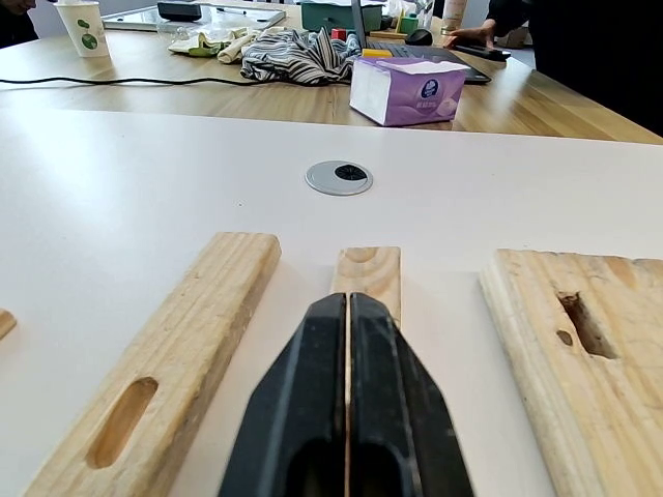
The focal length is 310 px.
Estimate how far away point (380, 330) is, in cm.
7.6
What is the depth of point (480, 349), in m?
0.16
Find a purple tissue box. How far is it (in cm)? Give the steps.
Position in the image: (409, 91)
Edge pixels: (350, 91), (460, 93)
Apparent size = √((460 - 350)² + (93 - 91)²) = 110 px
Actual size ≈ 15.3 cm
Depth = focal length · actual size / apparent size = 310 · 15.3 / 110 = 43.1 cm
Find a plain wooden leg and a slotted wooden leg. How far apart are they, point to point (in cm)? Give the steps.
Plain wooden leg: at (370, 271), depth ≈ 14.7 cm
Slotted wooden leg: at (177, 382), depth ≈ 11.8 cm
Difference across the image ≈ 8.6 cm
Depth difference = 14.7 - 11.8 = 2.9 cm
Straight-line distance = √(difference across the image² + depth difference²) = √(8.6² + 2.9²) = 9.1 cm
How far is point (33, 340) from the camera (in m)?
0.15
